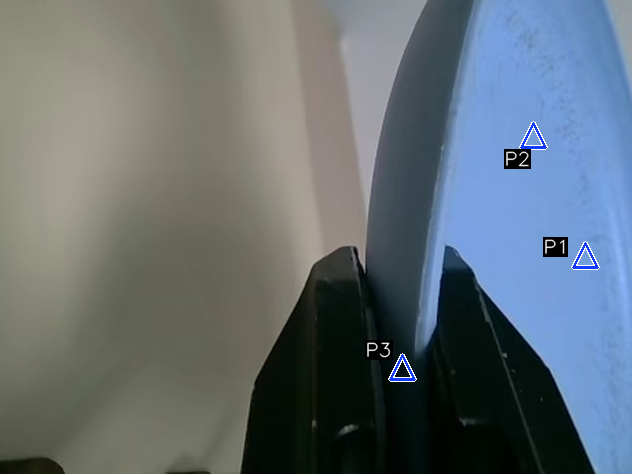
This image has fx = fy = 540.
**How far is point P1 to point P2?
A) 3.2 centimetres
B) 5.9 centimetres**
B

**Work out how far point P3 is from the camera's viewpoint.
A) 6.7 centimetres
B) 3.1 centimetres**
A

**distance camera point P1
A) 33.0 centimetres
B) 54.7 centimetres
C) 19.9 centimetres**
C

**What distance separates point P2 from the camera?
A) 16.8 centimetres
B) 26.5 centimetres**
A

